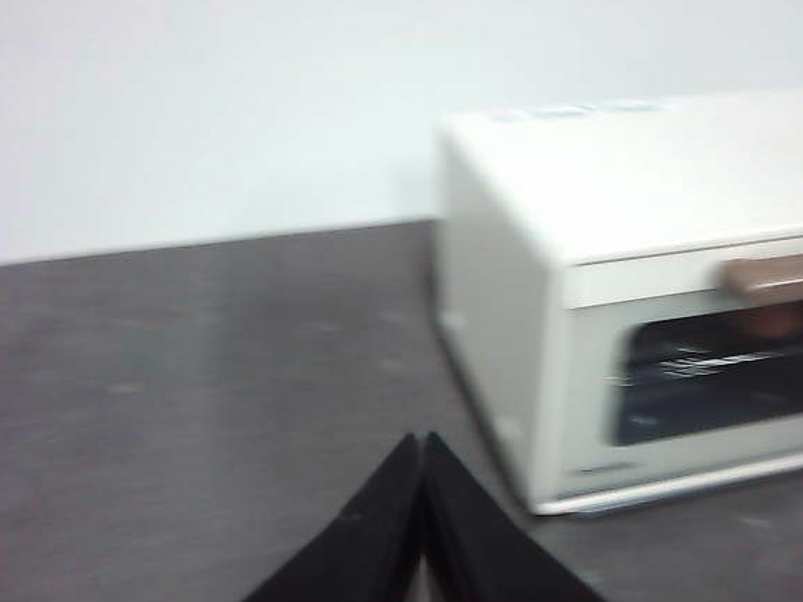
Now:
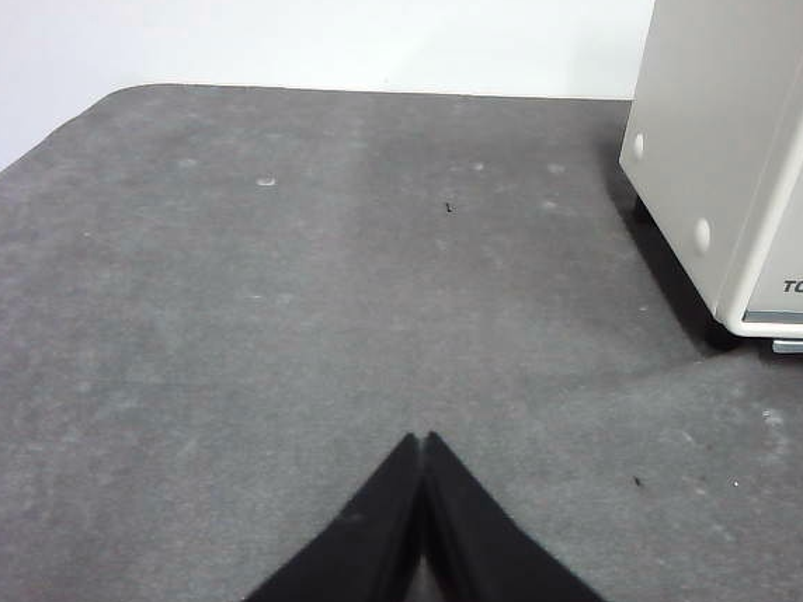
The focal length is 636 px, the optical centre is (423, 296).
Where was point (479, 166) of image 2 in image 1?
[325, 326]
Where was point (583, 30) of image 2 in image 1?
[399, 167]
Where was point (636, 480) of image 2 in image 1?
out of view
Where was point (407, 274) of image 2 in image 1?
[275, 481]
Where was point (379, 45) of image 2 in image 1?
[215, 203]
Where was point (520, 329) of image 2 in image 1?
hidden
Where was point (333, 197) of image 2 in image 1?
[194, 395]
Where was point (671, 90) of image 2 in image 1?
[468, 292]
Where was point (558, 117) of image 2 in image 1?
[390, 249]
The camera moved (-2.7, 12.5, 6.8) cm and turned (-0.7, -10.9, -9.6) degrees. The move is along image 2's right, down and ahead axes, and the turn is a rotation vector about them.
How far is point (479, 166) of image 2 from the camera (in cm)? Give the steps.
In image 1: (325, 326)
Lens distortion: small
Corrected for the turn = (325, 326) rotated by (0.7, 10.9, 9.6) degrees = (443, 311)
Disparity in y = 311 − 166 = 145 px
Pixels from centre = 311 − 296 = 15 px
Depth = (focal length × move down − pixels from centre × move ahead) / disparity = (636 × 12.5 − 15 × 6.8) / 145 = (7950 − 102) / 145 = 7848 / 145 = 54.1 cm
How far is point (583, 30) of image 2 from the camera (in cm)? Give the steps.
In image 1: (399, 167)
Lens distortion: small
Corrected for the turn = (399, 167) rotated by (0.7, 10.9, 9.6) degrees = (543, 165)
Disparity in y = 165 − 30 = 135 px
Pixels from centre = 165 − 296 = -131 px
Depth = (focal length × move down − pixels from centre × move ahead) / disparity = (636 × 12.5 − (-131) × 6.8) / 135 = (7950 − (-890.8)) / 135 = 8840.8 / 135 = 65.5 cm
